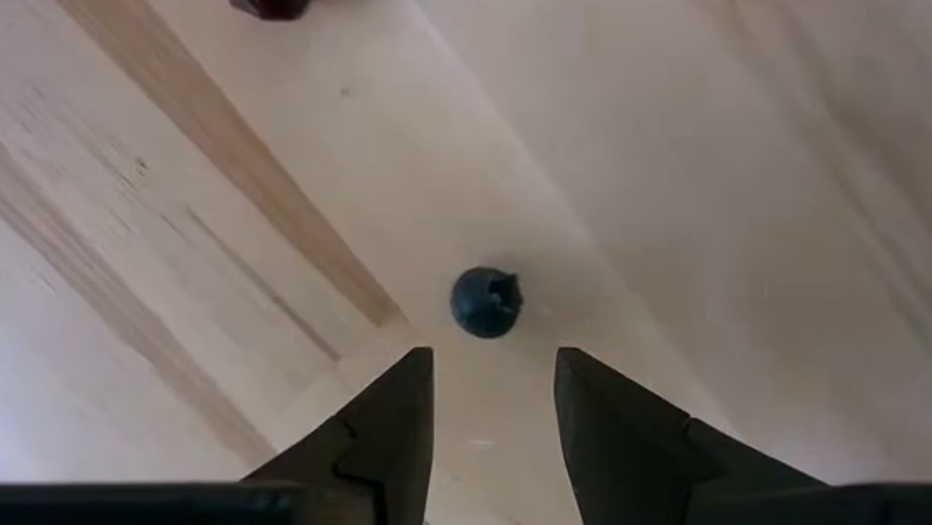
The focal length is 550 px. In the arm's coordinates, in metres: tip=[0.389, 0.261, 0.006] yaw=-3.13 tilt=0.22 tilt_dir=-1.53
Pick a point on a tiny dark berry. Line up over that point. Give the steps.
Tiny dark berry: at (485, 302)
Where the gripper would land: (499, 355)
Error right in the image ≈ -0.004 m
Error up in the image ≈ 0.014 m
Image right, in the arm's axes = (cos(yaw), sin(yaw)) = (cos(-3.13), sin(-3.13)) = (-1.000, -0.012)
Image up, in the arm's axes = (-sin(yaw), cos(yaw)) = (0.012, -1.000)
Move = error right × image right + error up × image up = -0.004 × (-1.000, -0.012) + 0.014 × (0.012, -1.000) = (0.004, -0.014) m
New position = tip + move = (0.389, 0.261) + (0.004, -0.014) = (0.393, 0.247) m
Length of the move = √(0.004² + (-0.014)²) = 0.015 m
Lined up before moving (within 0.02 m)? 0.015 < 0.02, so yes
